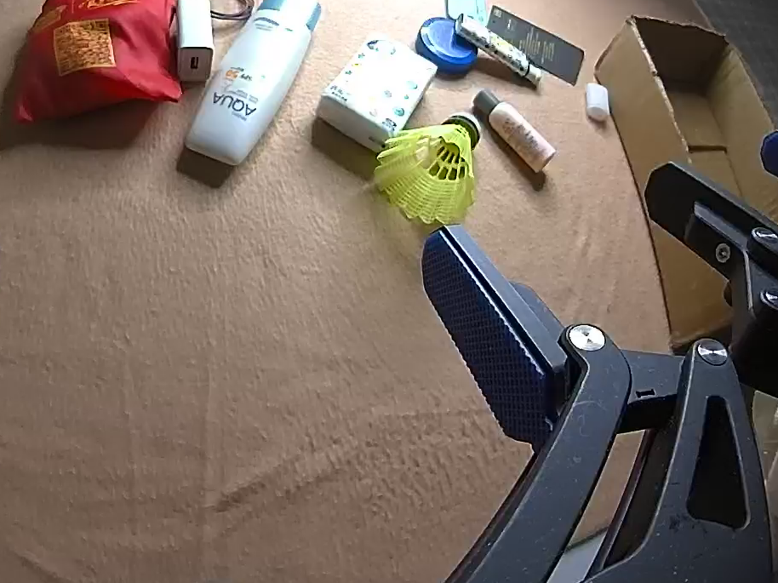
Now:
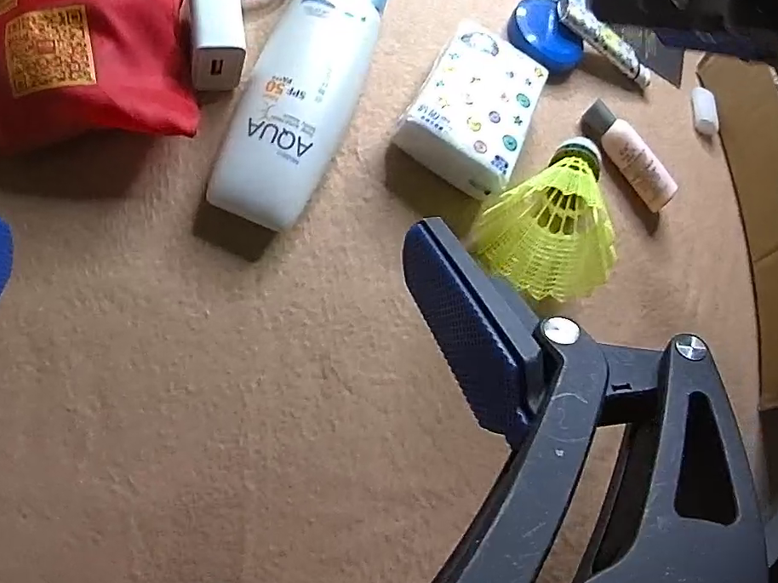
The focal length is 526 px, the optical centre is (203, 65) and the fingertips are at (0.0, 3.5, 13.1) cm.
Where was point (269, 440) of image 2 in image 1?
[226, 309]
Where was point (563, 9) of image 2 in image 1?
[459, 25]
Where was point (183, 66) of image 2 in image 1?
[172, 63]
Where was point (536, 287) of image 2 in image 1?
[426, 214]
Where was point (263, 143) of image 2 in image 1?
[223, 108]
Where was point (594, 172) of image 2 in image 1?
[472, 136]
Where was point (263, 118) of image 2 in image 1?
[223, 92]
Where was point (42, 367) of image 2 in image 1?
[69, 257]
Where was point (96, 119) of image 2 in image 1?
[115, 90]
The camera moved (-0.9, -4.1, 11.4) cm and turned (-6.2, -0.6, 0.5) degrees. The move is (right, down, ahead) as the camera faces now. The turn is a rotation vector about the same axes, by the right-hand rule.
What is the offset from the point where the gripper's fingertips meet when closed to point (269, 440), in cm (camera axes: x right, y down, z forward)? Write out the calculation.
In image 1: (226, 309)
Lens distortion: too large to triangulate
Depth by eye ≈ 16.4 cm
Right of the camera ≈ 2.6 cm
Down from the camera ≈ 14.5 cm
Offset = (right, down, depth) - fingertips = (2.6, 14.5, 16.4) - (0.0, 3.5, 13.1) = (2.6, 11.0, 3.3) cm
Between the fingers? no
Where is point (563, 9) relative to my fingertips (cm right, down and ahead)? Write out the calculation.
In image 1: (459, 25)
Lens distortion: too large to triangulate
Depth by eye ≈ 26.1 cm
Right of the camera ≈ 21.6 cm
Down from the camera ≈ -3.4 cm
Offset = (right, down, depth) - fingertips = (21.6, -3.4, 26.1) - (0.0, 3.5, 13.1) = (21.6, -6.9, 13.0) cm
Between the fingers? no
